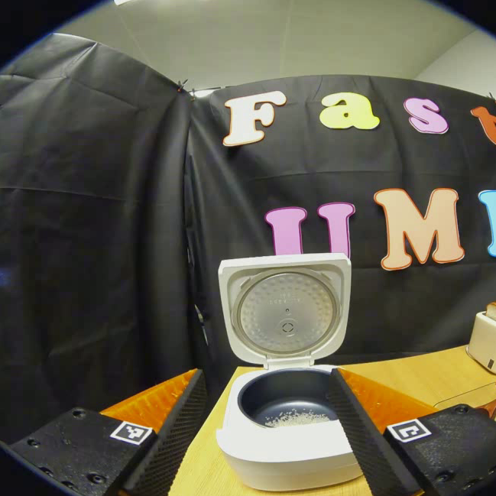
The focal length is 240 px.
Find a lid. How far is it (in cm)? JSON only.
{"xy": [283, 290], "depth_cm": 41.8}
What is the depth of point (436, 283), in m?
0.691
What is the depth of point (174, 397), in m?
0.105
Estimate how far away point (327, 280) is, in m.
0.408
